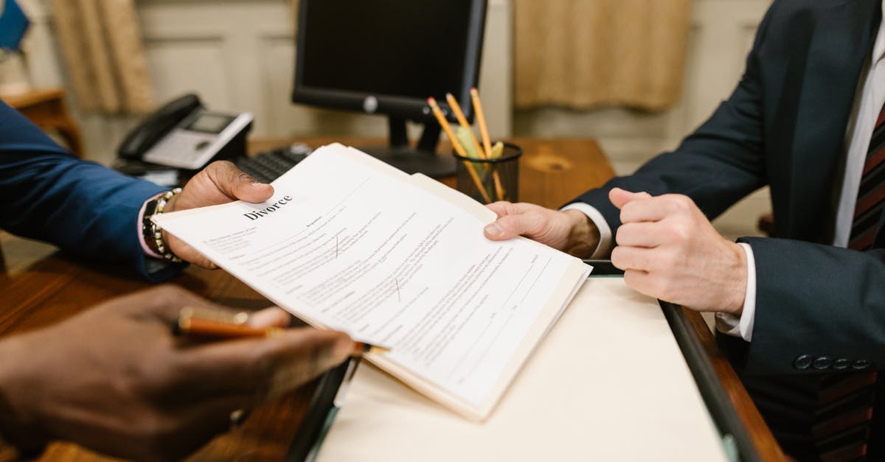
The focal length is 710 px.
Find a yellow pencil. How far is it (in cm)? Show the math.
Pixel: (485, 137)
Opposite edges: (473, 88), (501, 199)
Apparent size = sqrt((501 - 473)^2 + (199 - 88)^2) = 114 px
True size ≈ 12.9 cm
Distance = focal length * true size / apparent size = 710 * 12.9 / 114 = 80.3 cm
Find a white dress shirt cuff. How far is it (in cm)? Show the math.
Pixel: (748, 305)
Opposite edges: (735, 337), (752, 250)
Apparent size = sqrt((752 - 735)^2 + (337 - 250)^2) = 89 px
True size ≈ 6.6 cm
Distance = focal length * true size / apparent size = 710 * 6.6 / 89 = 52.7 cm
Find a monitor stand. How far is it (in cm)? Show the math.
Pixel: (416, 154)
Opposite edges: (359, 148), (454, 165)
Apparent size = sqrt((454 - 359)^2 + (165 - 148)^2) = 97 px
True size ≈ 13.5 cm
Distance = focal length * true size / apparent size = 710 * 13.5 / 97 = 98.8 cm
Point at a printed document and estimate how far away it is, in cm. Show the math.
Pixel: (392, 272)
Opposite edges: (158, 215), (548, 329)
Apparent size = sqrt((548 - 158)^2 + (329 - 215)^2) = 406 px
True size ≈ 28.7 cm
Distance = focal length * true size / apparent size = 710 * 28.7 / 406 = 50.2 cm
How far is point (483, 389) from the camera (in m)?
0.436
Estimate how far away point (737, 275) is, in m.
0.535
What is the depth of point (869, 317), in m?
0.538
